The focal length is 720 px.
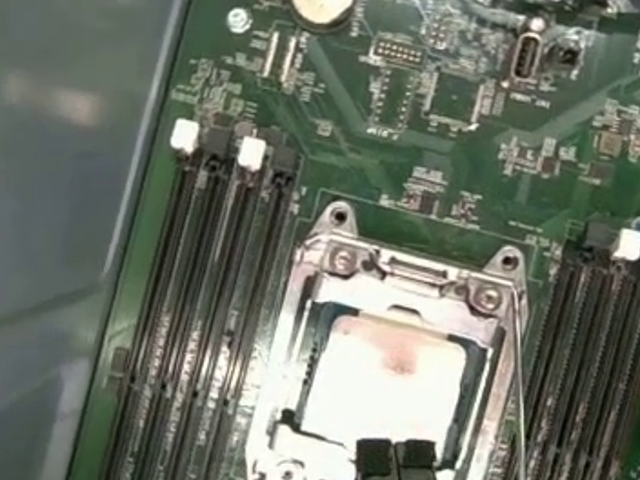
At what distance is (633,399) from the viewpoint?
0.223 m

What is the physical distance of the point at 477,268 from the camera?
0.227m

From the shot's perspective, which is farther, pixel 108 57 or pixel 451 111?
pixel 451 111

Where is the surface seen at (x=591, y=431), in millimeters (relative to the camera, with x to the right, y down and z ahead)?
(86, 60, 227)

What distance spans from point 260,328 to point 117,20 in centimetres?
10.2

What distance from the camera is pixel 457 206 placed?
226 mm

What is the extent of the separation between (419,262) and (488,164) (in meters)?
0.038

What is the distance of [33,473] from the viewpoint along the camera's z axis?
22.4 cm

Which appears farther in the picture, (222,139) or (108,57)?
(222,139)

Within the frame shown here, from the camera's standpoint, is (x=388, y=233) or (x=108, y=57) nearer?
(x=108, y=57)

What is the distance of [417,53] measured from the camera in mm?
224

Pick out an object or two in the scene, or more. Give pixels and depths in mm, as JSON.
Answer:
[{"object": "silvery cpu cover", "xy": [404, 273], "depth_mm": 223}]

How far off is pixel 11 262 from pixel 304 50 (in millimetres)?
110

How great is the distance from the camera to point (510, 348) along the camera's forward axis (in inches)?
8.90

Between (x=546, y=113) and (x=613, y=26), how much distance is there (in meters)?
0.035

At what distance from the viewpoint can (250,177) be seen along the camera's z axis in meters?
0.222

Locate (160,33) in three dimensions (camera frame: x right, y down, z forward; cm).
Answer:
(-4.8, -6.2, 21.5)

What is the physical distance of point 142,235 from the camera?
232 mm
